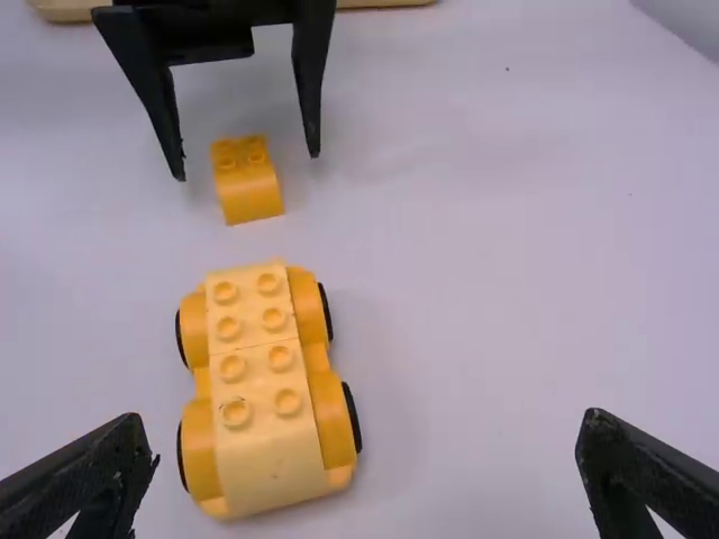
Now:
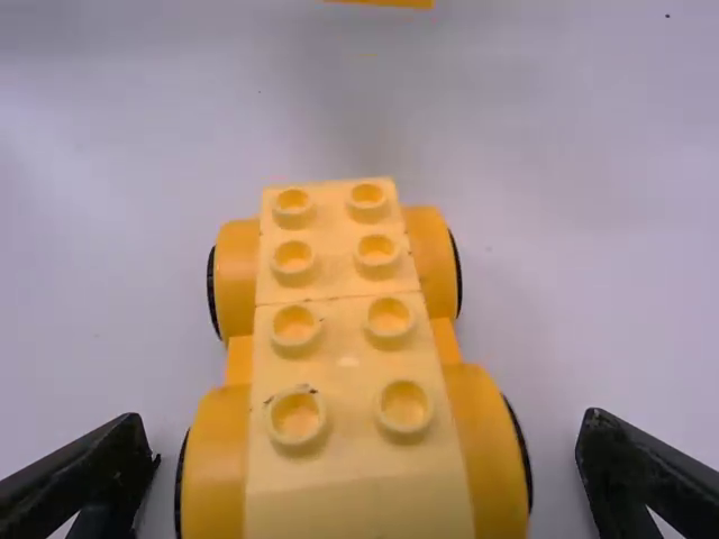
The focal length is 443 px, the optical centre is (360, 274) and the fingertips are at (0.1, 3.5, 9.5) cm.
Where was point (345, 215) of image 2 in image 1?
[255, 295]
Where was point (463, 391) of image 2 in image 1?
[324, 388]
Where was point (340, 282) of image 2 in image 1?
[254, 336]
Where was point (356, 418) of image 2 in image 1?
[264, 409]
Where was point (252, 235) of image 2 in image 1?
[201, 304]
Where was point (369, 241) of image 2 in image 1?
[268, 312]
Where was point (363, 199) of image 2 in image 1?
[264, 284]
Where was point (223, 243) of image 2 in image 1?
[184, 309]
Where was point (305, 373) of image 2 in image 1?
[238, 390]
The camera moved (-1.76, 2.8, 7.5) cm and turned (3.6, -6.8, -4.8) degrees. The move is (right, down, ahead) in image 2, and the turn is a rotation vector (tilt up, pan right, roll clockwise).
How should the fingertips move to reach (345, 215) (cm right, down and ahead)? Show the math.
Match in image 1: (255, 295)
Lens distortion: small
With the camera's turn undone = (255, 295) rotated by (-3.6, 6.8, 4.8) degrees = (306, 316)
Disparity in y = 316 - 215 = 101 px
Pixels from centre = 316 - 274 = 42 px
Depth = (focal length * move down - pixels from centre * move ahead) / disparity = (443 * 2.8 - 42 * 7.5) / 101 = (1240.4 - 315) / 101 = 925.4 / 101 = 9.2 cm
Right of the camera = (x - centre x) * depth / focal length = (345 - 360) * 9.2 / 443 = -0.3 cm
Down from the camera = (y - centre y) * depth / focal length = (215 - 274) * 9.2 / 443 = -1.2 cm
From the fingertips = (right, down, depth) - fingertips = (-0.3, -1.2, 9.2) - (0.1, 3.5, 9.5) = (-0.4, -4.7, -0.3) cm
Between the fingers? no
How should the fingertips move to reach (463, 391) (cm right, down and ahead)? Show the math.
Match in image 1: (324, 388)
Lens distortion: small
With the camera's turn undone = (324, 388) rotated by (-3.6, 6.8, 4.8) degrees = (366, 416)
Disparity in x = 366 - 463 = -97 px
Pixels from centre = 366 - 360 = 6 px
Depth = (focal length * move right - pixels from centre * move ahead) / disparity = (443 * (-1.76) - 6 * 7.5) / (-97) = (-779.68 - 45) / (-97) = -824.68 / (-97) = 8.5 cm
Right of the camera = (x - centre x) * depth / focal length = (463 - 360) * 8.5 / 443 = 2.0 cm
Down from the camera = (y - centre y) * depth / focal length = (391 - 274) * 8.5 / 443 = 2.2 cm
From the fingertips = (right, down, depth) - fingertips = (2.0, 2.2, 8.5) - (0.1, 3.5, 9.5) = (1.9, -1.3, -1.0) cm
Between the fingers? maybe
